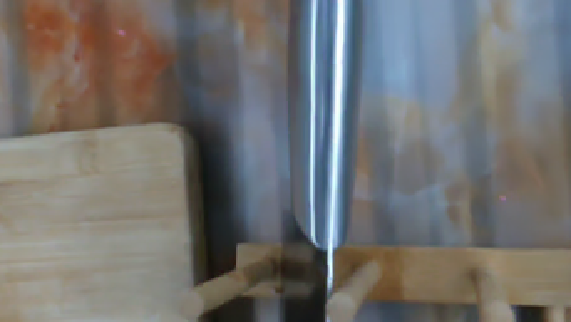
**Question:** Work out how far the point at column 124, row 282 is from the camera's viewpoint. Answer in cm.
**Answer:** 31.9

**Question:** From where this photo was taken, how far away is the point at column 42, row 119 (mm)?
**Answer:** 350

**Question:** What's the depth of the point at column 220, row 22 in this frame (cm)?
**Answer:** 33.4

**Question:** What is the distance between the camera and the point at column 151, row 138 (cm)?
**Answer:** 32.0

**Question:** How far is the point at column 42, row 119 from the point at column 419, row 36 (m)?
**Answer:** 0.173

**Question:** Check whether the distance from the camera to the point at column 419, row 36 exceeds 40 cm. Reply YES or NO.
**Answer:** NO

